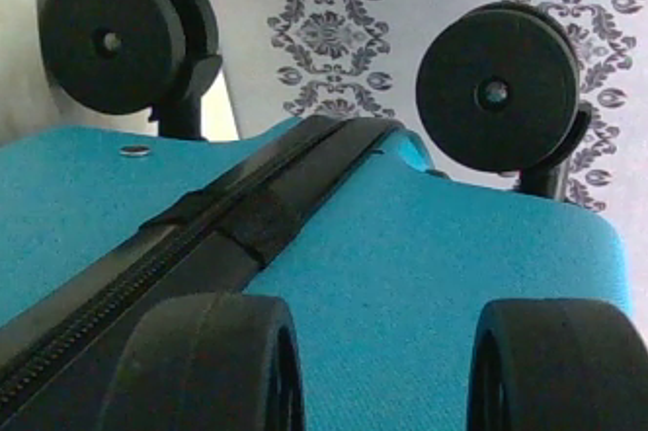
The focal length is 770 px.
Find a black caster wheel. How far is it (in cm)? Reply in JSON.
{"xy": [496, 80], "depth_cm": 28.5}
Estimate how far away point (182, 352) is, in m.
0.07
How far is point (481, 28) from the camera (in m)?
0.28
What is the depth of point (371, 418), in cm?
14.7
